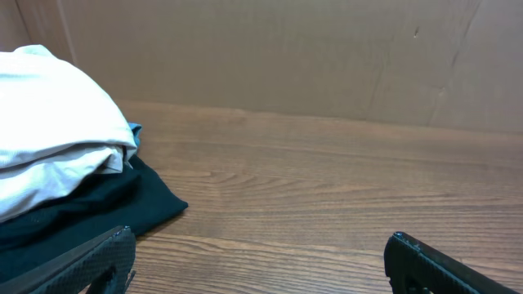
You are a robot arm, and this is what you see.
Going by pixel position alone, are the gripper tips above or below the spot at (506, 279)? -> above
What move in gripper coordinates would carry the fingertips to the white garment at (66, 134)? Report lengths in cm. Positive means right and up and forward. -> (-17.9, -2.3, 15.0)
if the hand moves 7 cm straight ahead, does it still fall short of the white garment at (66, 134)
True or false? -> true
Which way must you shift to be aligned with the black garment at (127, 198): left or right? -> left
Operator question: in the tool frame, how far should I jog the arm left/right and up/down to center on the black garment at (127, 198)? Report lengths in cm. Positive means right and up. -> (-14.9, -10.7)
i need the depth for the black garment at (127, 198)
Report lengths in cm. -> 29.2
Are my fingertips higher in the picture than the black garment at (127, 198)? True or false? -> false
